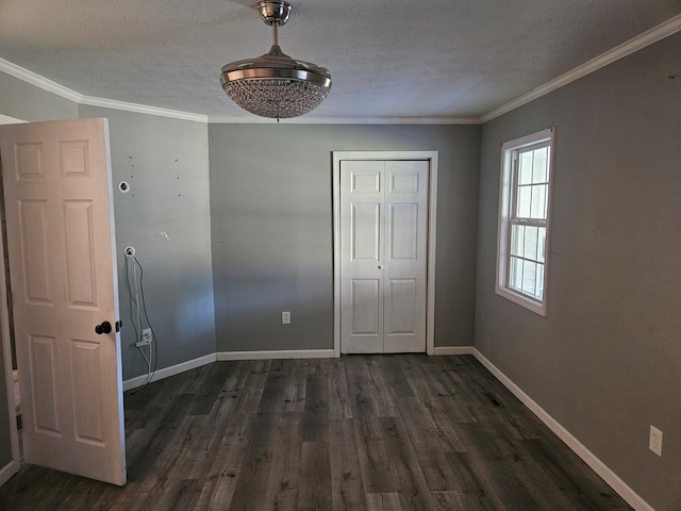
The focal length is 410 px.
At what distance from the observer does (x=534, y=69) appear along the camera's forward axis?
8.22ft

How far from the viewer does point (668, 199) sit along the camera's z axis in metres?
1.88

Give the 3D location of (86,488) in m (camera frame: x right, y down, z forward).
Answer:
(-1.39, 1.27, 2.25)

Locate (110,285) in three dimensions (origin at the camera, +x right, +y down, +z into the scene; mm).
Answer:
(-1192, 157, 2137)

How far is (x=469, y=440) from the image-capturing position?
271cm

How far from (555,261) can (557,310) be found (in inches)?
12.9

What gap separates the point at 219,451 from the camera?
2592 millimetres

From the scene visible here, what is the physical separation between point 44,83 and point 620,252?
3645 millimetres

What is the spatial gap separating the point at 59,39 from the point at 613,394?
3.40m

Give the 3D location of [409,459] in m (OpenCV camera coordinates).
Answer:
(0.42, 1.24, 2.51)

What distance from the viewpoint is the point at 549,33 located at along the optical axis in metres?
1.95

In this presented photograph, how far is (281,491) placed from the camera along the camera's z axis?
2.24m

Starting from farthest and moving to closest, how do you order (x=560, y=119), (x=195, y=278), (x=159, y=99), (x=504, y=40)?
(x=195, y=278) → (x=159, y=99) → (x=560, y=119) → (x=504, y=40)

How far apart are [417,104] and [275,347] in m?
2.63

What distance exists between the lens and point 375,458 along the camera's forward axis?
8.27 feet

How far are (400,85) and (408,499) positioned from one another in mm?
2539

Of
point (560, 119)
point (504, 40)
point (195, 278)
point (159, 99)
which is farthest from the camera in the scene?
point (195, 278)

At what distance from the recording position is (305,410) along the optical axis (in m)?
3.12

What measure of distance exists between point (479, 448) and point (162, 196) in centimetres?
312

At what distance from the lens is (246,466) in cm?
244

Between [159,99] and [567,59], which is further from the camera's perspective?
[159,99]

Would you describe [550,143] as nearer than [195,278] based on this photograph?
Yes

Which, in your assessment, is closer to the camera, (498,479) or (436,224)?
(498,479)
